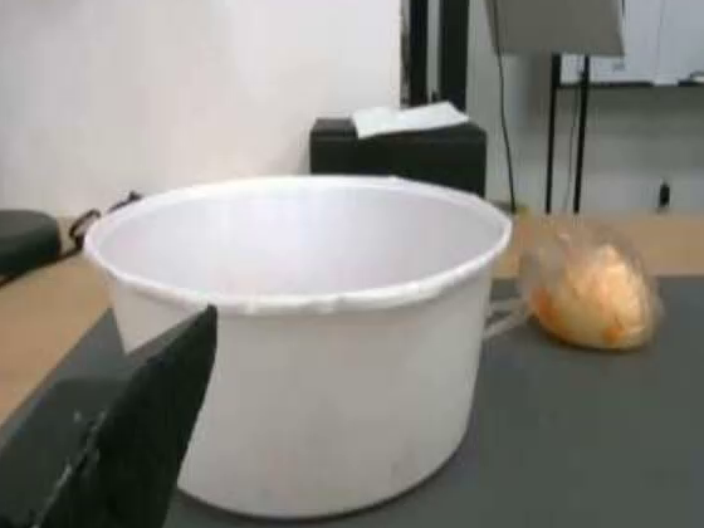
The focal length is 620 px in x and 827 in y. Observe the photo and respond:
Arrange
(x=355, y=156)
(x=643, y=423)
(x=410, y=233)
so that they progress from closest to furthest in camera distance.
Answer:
1. (x=643, y=423)
2. (x=410, y=233)
3. (x=355, y=156)

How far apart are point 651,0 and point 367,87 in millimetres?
2399

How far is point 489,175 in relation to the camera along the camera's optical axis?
9.790ft

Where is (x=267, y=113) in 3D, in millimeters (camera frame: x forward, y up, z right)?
(811, 142, -105)

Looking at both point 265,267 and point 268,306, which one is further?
point 265,267

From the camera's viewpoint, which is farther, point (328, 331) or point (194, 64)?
point (194, 64)

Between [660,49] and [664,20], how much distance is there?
0.094m

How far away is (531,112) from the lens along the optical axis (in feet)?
9.584

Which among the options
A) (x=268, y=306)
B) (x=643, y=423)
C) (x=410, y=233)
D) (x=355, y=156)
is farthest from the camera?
(x=355, y=156)

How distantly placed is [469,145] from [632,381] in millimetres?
334

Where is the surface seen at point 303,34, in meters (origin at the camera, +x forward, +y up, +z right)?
(0.794, 0.213, -0.057)

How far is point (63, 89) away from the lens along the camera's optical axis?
2.647ft

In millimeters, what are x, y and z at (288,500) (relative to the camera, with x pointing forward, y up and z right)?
(292, -86, -30)

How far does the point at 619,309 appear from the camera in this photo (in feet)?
1.380

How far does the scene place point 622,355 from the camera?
16.74 inches

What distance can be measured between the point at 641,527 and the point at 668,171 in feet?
10.167

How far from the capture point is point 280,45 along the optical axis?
0.797m

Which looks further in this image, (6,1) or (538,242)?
(6,1)

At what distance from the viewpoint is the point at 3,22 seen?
0.793 metres

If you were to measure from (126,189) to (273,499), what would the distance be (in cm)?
61.2

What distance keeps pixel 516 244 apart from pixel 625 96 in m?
2.576

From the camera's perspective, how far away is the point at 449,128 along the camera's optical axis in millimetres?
691

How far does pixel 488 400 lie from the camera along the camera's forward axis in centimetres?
38.3
